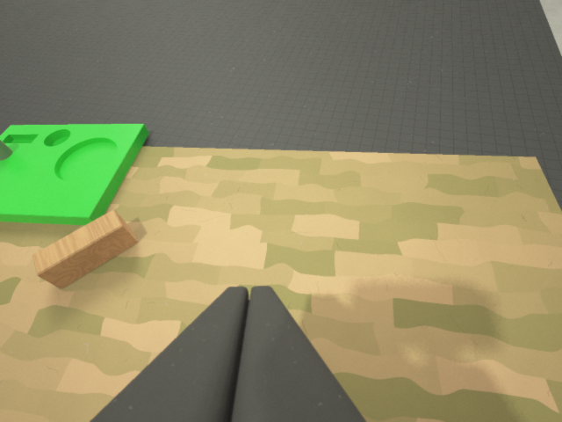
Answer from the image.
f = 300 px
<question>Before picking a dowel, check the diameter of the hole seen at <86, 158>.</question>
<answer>0.050 metres</answer>
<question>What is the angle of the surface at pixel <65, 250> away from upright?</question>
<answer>90°</answer>
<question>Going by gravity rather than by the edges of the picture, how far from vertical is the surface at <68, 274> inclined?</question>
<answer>0°</answer>
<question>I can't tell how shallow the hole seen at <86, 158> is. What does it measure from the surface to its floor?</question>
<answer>0.005 metres</answer>
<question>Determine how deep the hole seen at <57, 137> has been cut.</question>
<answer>0.008 metres</answer>
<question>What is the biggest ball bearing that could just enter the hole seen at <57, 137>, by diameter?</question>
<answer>0.023 metres</answer>
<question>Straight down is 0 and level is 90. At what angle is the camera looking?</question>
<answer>37°</answer>
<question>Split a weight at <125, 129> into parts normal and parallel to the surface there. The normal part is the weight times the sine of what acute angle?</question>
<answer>90°</answer>
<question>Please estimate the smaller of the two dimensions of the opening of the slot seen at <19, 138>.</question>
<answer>0.012 metres</answer>
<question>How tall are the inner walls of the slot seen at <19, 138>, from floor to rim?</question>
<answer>0.006 metres</answer>
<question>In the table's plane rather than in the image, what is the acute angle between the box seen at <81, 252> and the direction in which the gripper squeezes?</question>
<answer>36°</answer>
